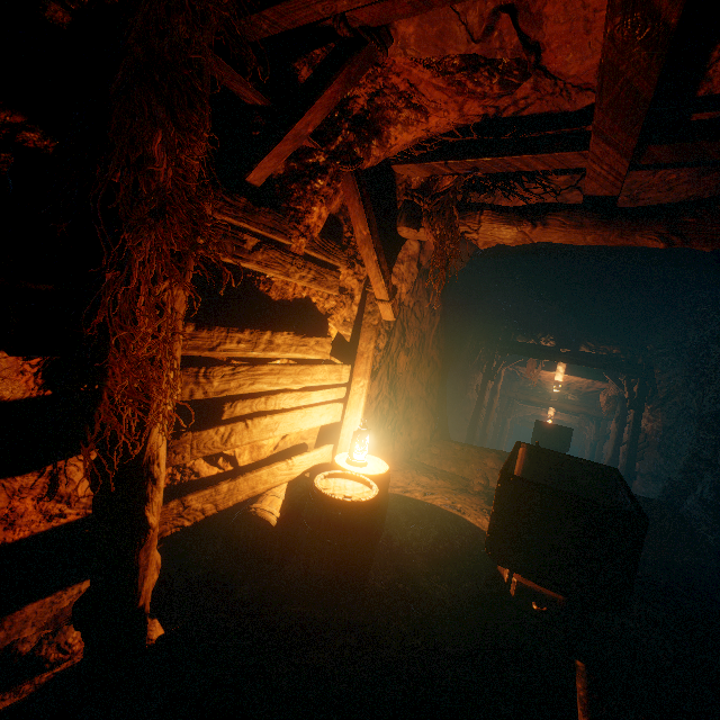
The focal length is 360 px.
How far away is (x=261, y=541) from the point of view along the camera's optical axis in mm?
3299

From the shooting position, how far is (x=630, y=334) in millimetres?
10125

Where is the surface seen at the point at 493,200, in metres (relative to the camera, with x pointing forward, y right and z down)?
(4.60, 1.70, -2.03)

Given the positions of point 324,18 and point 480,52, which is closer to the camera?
point 324,18

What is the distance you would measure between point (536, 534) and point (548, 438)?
898 cm

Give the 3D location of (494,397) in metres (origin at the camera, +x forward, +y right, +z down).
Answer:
(14.24, 5.32, 1.49)

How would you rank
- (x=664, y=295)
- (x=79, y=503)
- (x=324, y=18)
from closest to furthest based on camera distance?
(x=324, y=18), (x=79, y=503), (x=664, y=295)

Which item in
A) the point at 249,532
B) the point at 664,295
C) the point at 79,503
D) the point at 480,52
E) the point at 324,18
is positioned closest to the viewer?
the point at 324,18

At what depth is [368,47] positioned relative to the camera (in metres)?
2.18

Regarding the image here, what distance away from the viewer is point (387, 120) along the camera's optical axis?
2.78m

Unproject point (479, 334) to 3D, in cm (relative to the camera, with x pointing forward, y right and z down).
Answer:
(1136, 378, -80)

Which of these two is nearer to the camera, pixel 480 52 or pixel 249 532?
pixel 480 52

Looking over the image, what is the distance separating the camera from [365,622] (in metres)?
2.96

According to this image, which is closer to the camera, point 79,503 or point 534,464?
point 79,503

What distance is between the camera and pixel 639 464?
436 inches

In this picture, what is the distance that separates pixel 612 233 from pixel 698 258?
412 cm

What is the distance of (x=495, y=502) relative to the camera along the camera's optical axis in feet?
10.1

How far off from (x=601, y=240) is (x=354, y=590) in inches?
151

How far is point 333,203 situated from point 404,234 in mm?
1014

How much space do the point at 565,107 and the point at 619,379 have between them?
12087 millimetres

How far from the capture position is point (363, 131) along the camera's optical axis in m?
2.84

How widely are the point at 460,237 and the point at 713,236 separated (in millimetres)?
2056

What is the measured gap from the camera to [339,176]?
10.0 ft
